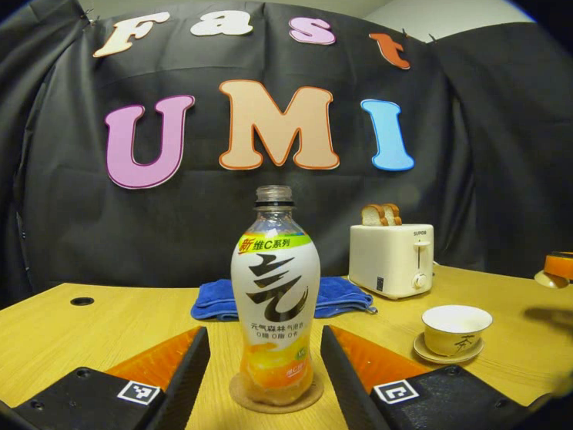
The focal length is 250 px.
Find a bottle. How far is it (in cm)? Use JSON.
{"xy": [274, 303], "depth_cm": 13.9}
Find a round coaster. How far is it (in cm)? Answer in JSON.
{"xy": [277, 408], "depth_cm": 15.4}
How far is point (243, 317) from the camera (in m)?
0.150
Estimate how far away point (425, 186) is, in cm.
78.6
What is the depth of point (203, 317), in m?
0.388
